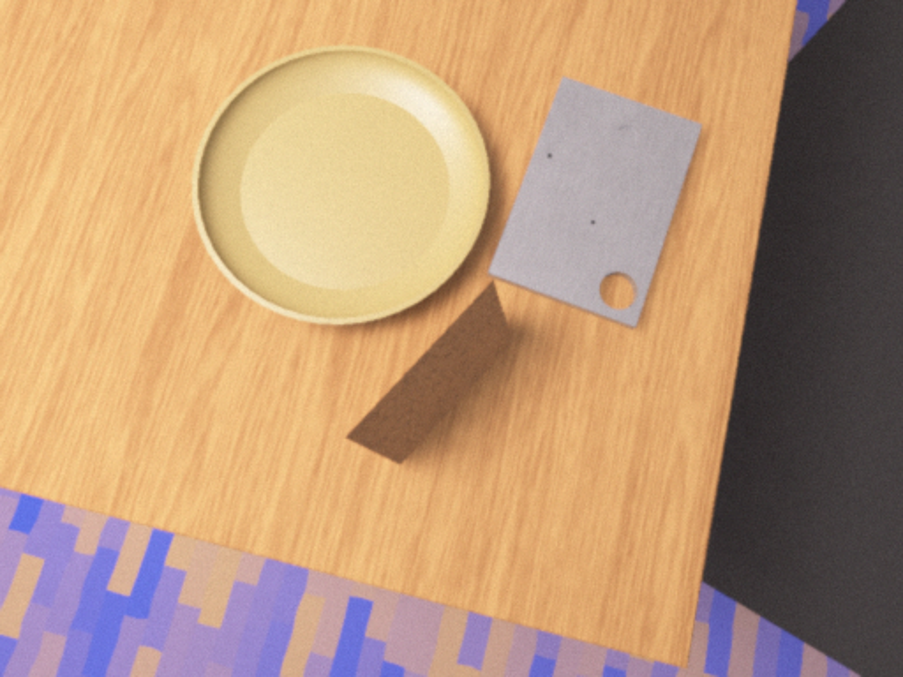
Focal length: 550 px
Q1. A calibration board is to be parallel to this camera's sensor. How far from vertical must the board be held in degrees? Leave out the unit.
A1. 81

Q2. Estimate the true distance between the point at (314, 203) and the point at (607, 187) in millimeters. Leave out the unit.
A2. 262

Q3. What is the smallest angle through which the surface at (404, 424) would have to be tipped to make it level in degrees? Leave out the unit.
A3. 72

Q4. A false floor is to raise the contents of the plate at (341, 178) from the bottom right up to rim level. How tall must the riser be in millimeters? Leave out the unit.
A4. 19

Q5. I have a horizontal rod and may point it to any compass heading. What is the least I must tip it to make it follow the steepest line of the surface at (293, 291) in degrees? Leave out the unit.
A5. 24

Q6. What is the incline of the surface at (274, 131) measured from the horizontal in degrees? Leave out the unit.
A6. 2

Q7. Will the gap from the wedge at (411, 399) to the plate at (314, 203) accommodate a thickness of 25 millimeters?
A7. yes

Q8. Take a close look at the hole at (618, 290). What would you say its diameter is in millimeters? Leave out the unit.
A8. 34

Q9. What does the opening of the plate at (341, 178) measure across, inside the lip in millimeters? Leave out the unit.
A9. 247

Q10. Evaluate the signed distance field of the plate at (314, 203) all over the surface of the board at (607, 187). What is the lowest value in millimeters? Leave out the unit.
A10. 23

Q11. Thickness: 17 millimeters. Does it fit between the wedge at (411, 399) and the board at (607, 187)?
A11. yes

